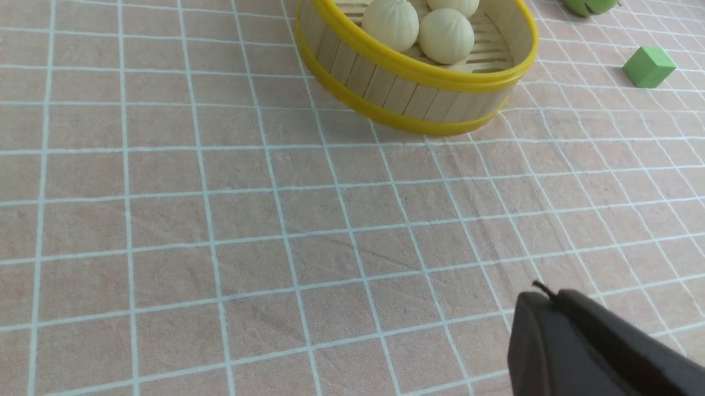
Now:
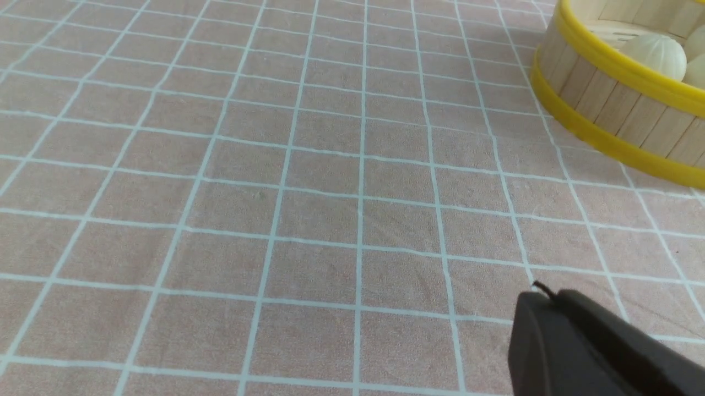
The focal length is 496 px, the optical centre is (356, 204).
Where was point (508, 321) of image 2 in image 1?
[267, 291]
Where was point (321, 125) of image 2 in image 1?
[78, 118]
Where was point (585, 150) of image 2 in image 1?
[341, 110]
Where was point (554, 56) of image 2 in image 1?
[308, 21]
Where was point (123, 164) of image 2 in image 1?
out of view
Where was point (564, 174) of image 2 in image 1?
[321, 139]
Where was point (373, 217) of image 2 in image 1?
[142, 216]
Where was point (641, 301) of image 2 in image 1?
[373, 248]
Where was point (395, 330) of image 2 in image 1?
[169, 323]
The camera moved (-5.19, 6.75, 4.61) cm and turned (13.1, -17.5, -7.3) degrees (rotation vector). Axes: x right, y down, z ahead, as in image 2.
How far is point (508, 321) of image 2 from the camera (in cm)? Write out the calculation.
In image 1: (267, 291)
Lens distortion: small
Corrected for the turn = (267, 291) rotated by (-13.1, 17.5, 7.3) degrees = (401, 411)
Parallax in x = 401 − 508 = -107 px
Pixels from centre = 401 − 356 = 45 px
Depth = (focal length × move right − pixels from centre × move ahead) ÷ parallax = (496 × (-5.19) − 45 × 4.61) ÷ (-107) = (-2574.24 − 207.45) ÷ (-107) = -2781.69 ÷ (-107) = 26.0 cm
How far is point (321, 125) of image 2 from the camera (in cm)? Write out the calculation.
In image 1: (78, 118)
Lens distortion: small
Corrected for the turn = (78, 118) rotated by (-13.1, 17.5, 7.3) degrees = (260, 214)
Parallax in y = 214 − 125 = 89 px
Pixels from centre = 214 − 204 = 10 px
Depth = (focal length × move down − pixels from centre × move ahead) ÷ parallax = (496 × 6.75 − 10 × 4.61) ÷ 89 = (3348 − 46.1) ÷ 89 = 3301.9 ÷ 89 = 37.1 cm
